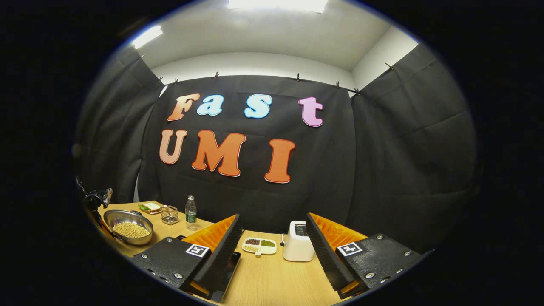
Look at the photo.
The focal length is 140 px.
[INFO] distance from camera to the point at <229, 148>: 77.8 cm
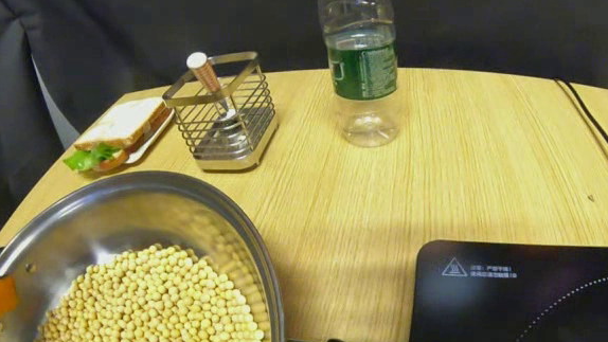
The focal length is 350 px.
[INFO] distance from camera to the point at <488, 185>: 26.0 cm
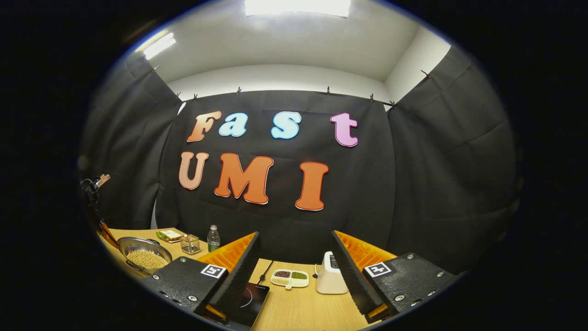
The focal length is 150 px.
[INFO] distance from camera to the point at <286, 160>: 78.4 cm
